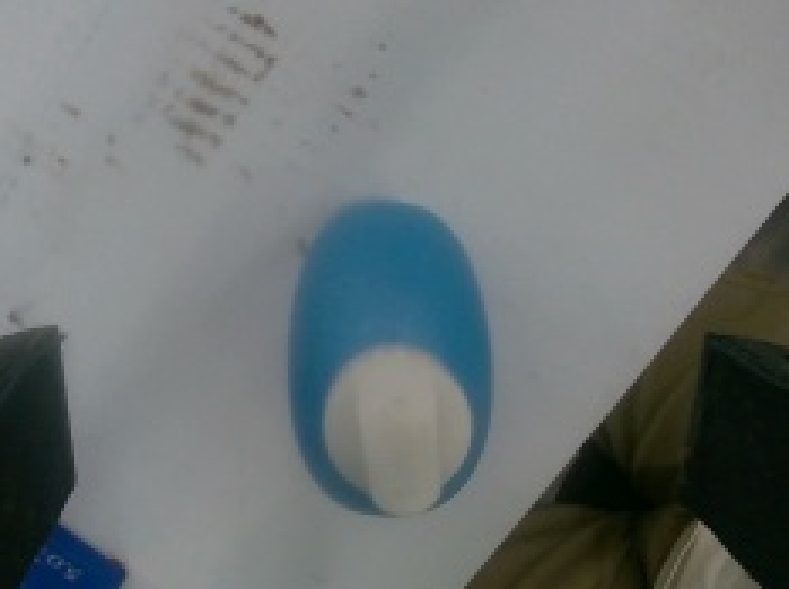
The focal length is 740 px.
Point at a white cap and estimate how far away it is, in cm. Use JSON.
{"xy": [397, 411], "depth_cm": 15.7}
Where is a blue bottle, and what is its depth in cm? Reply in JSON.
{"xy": [387, 313], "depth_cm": 18.1}
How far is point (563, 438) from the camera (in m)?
0.353
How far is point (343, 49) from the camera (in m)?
0.331
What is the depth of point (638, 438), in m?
0.510
